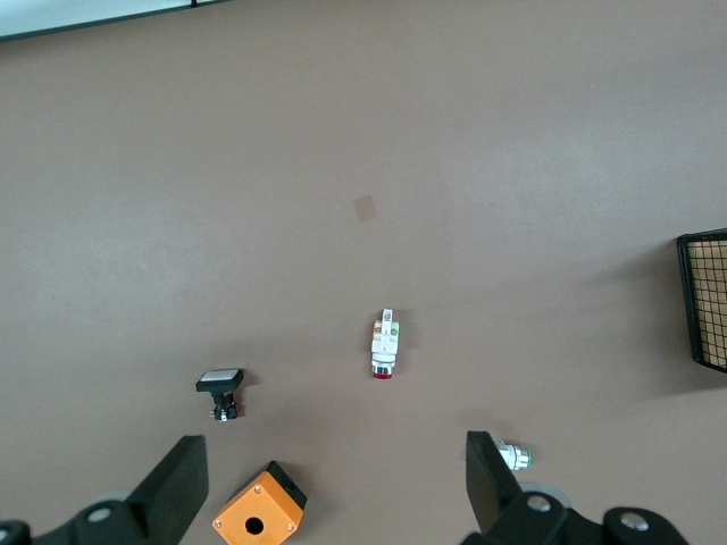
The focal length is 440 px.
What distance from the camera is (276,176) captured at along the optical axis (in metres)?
0.55

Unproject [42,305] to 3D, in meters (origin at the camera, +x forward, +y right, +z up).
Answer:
(0.574, -0.427, -0.038)

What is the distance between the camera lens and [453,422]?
55.4 centimetres

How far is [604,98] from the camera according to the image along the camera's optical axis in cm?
52.0

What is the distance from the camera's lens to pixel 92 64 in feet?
1.81

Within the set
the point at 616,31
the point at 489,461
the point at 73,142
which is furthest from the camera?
the point at 73,142

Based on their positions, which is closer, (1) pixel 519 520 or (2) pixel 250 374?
(1) pixel 519 520

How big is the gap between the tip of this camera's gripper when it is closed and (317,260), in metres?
0.40

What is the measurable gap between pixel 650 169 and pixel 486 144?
0.647ft

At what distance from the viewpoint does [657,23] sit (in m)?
0.51

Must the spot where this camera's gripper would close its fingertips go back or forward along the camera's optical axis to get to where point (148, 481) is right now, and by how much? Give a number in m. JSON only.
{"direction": "back", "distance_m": 0.046}

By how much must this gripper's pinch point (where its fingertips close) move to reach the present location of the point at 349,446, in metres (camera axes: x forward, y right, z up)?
(0.399, -0.012, -0.155)

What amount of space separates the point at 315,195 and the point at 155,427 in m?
0.37

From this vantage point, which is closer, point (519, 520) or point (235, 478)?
point (519, 520)

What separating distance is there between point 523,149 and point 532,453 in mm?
377

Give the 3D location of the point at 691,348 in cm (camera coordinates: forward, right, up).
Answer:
(53.1, 39.5, -8.6)

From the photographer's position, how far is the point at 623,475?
0.55 meters

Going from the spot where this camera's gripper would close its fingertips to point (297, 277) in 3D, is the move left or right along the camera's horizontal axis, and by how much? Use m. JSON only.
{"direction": "left", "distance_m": 0.078}

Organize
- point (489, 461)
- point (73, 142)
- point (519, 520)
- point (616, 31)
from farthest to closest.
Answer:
point (73, 142) → point (616, 31) → point (489, 461) → point (519, 520)

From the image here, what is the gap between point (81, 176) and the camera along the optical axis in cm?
56.1

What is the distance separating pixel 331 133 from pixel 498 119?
20.3cm

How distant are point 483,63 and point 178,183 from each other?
15.88 inches

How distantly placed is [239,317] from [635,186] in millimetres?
513

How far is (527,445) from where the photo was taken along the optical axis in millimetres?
550

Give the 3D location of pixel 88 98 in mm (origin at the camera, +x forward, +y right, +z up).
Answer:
(555, -355, 228)

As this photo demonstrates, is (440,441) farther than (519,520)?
Yes

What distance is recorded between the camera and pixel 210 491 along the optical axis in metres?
0.58
